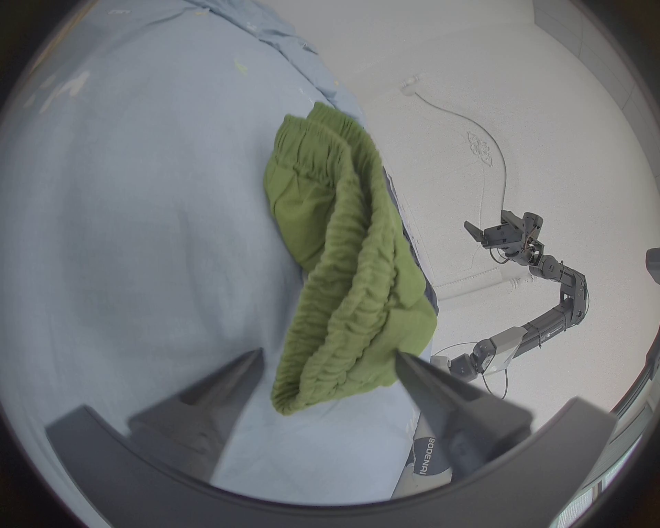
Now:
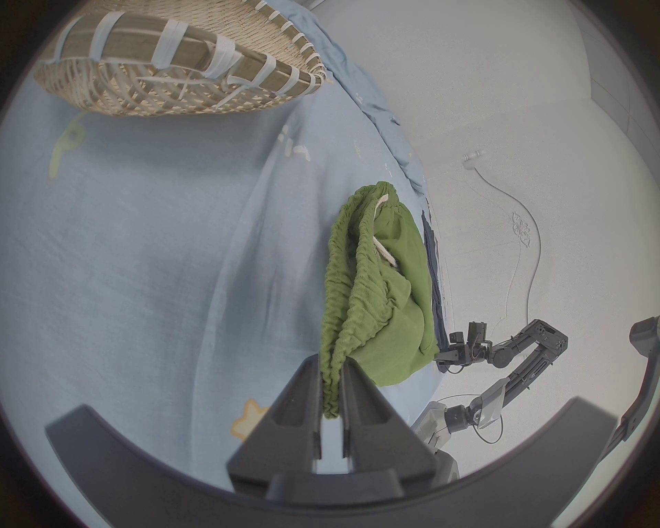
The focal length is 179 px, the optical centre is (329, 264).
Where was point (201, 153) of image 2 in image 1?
out of view
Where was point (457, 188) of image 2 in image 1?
[400, 117]
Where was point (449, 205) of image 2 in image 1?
[395, 136]
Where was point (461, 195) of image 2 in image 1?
[406, 123]
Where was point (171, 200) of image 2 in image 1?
out of view
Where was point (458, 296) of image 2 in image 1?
[427, 232]
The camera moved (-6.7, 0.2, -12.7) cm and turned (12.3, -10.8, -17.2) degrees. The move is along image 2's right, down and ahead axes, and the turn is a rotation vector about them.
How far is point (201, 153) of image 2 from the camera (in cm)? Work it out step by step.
Same point in image 1: out of view, so can't triangulate
Depth by eye: about 9.6 cm
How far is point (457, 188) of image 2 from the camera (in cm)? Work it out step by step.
Same point in image 1: (400, 117)
Lens distortion: too large to triangulate
Depth by eye: about 104.6 cm
